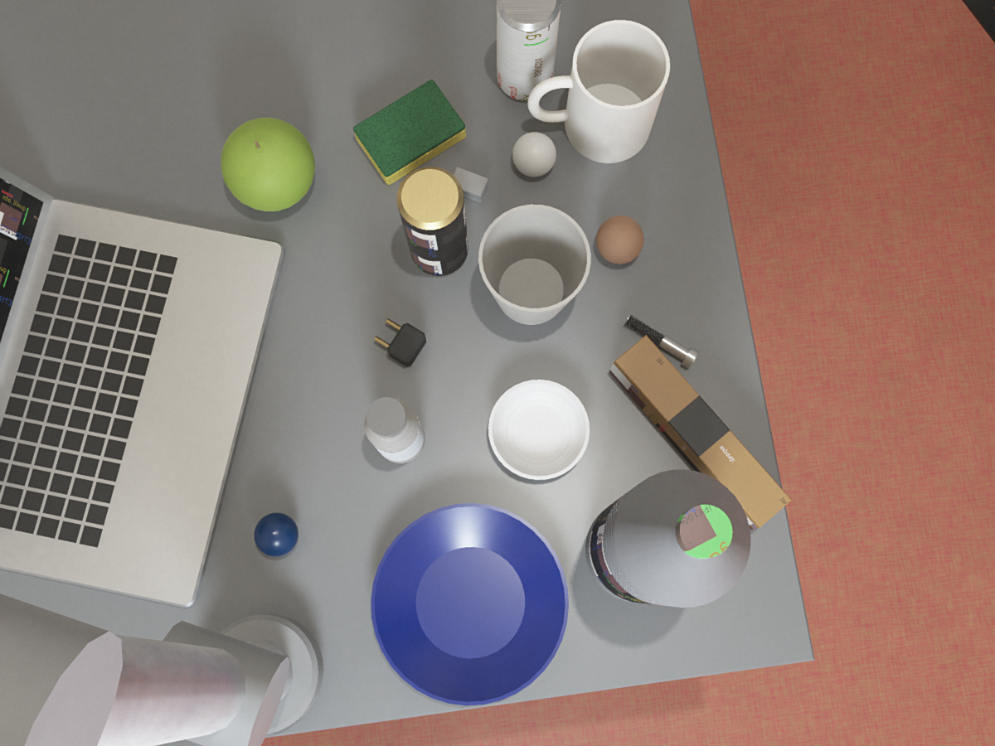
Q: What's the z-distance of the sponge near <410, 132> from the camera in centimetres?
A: I'd say 95.2 centimeters.
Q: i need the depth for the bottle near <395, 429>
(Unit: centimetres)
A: It's roughly 79.8 centimeters from the lens.
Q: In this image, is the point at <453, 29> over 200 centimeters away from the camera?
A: no
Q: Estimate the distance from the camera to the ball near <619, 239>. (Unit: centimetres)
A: It's 91.4 centimeters away.
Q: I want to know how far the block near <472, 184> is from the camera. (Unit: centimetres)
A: The camera is 95.0 centimeters from the block near <472, 184>.
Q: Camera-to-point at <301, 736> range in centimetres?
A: About 152.1 centimeters.
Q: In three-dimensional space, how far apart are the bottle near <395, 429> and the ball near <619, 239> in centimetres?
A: Roughly 27.0 centimeters in a straight line.
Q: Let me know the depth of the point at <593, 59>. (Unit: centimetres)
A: That's 92.9 centimeters.
